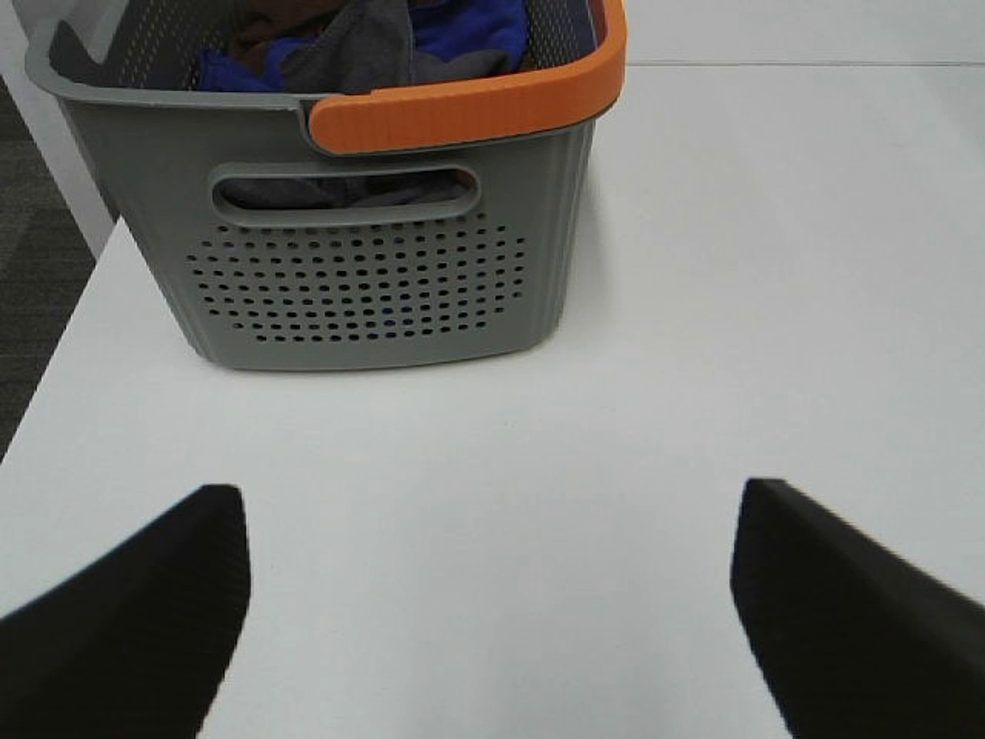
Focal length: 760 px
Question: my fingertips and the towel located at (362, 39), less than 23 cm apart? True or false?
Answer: false

